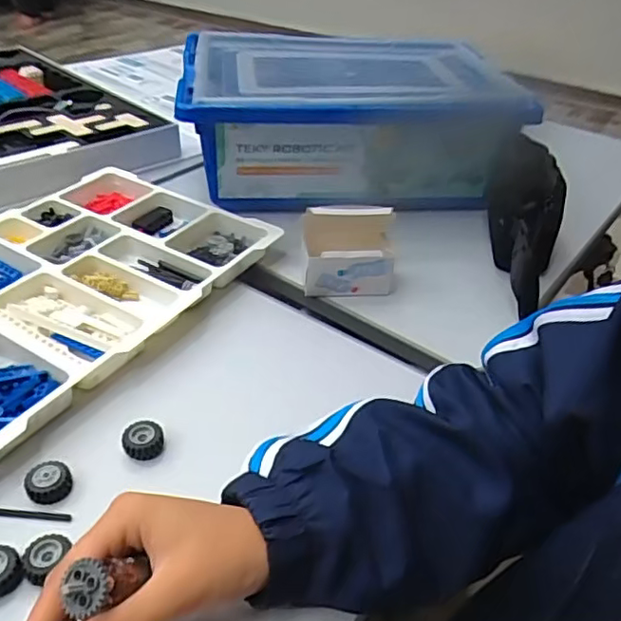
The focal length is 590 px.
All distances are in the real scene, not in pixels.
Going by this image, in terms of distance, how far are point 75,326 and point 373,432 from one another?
290mm

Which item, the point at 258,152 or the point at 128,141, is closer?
the point at 258,152

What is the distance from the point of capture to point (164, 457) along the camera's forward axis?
1.460 ft

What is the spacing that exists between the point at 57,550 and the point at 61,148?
20.56 inches

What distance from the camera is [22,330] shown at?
50.5cm

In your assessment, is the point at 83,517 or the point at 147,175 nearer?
the point at 83,517

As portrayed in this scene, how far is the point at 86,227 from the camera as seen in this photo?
2.125 feet

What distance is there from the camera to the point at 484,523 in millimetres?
352

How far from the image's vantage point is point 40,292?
0.56m

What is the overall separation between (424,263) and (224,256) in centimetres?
21.9

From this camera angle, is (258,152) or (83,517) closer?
(83,517)

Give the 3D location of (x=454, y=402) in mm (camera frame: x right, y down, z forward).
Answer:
(99, 63, 406)

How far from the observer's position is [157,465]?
44.0cm

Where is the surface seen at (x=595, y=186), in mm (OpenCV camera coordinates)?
(352, -153, 727)

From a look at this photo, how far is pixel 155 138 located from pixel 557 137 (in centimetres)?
50.9

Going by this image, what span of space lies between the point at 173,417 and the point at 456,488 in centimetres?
22.1

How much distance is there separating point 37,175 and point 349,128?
37.3 cm

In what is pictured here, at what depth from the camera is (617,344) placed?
0.33 meters

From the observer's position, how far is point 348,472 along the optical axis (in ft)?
1.16

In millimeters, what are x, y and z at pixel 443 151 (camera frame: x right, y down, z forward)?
(157, -187, 692)

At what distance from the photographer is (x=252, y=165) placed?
0.68m

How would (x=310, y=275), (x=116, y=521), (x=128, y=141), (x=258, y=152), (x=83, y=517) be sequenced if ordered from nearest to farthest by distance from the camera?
(x=116, y=521) < (x=83, y=517) < (x=310, y=275) < (x=258, y=152) < (x=128, y=141)

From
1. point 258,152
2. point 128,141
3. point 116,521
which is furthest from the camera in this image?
point 128,141
